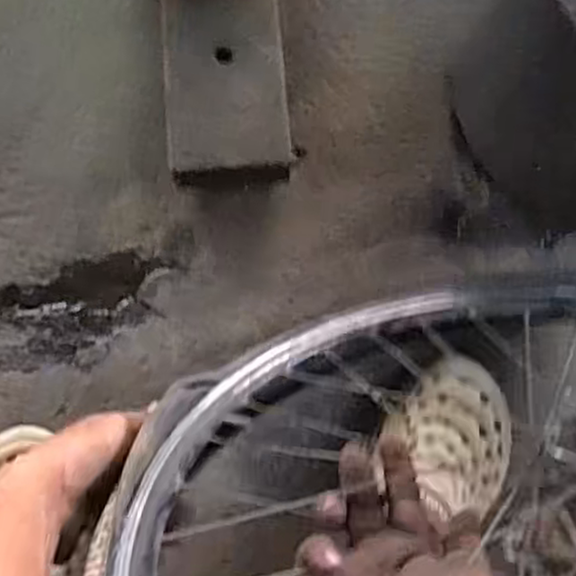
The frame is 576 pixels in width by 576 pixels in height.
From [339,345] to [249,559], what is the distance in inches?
9.07

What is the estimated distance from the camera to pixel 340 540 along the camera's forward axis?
48.4cm

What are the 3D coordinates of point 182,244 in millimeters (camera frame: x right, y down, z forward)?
(-113, -48, 758)

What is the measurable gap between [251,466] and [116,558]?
0.287m

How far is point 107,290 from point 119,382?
0.317 ft

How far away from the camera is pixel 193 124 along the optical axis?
713 mm

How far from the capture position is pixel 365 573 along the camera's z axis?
462 mm

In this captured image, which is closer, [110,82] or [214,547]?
[214,547]

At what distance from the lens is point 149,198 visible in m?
0.764

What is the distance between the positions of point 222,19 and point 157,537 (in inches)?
19.99

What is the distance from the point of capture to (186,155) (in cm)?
70.6

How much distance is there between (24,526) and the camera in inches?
17.38

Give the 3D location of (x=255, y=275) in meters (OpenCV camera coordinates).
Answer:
(-0.034, -0.015, 0.759)

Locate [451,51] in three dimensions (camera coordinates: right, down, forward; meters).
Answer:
(0.190, -0.275, 0.798)

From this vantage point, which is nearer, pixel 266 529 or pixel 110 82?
pixel 266 529

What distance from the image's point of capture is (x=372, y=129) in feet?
2.597

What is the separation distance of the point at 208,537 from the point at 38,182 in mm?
413

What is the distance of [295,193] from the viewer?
2.541 ft

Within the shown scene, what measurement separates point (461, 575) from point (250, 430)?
324 millimetres

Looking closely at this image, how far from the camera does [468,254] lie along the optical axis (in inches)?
30.64
